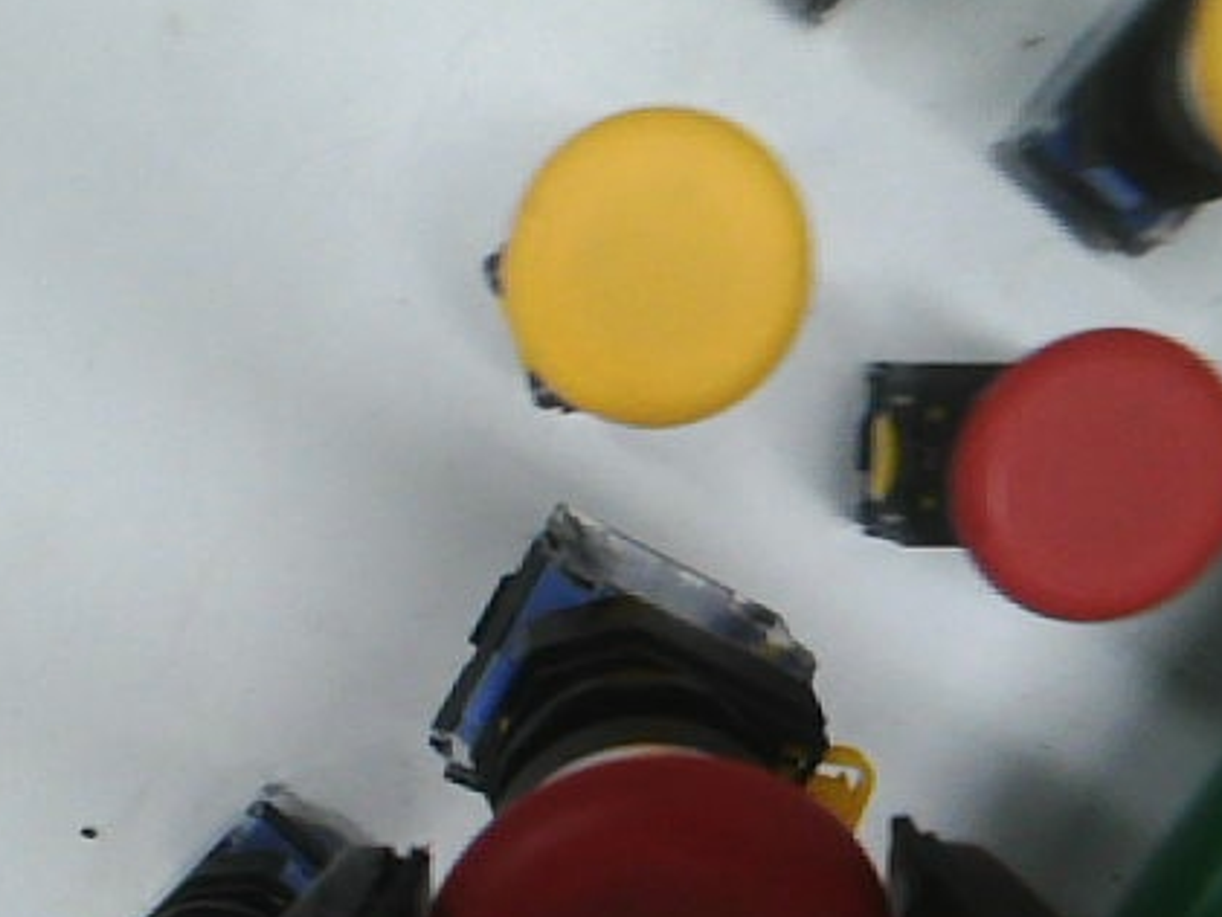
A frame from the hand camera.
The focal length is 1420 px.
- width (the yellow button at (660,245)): 3.9 cm.
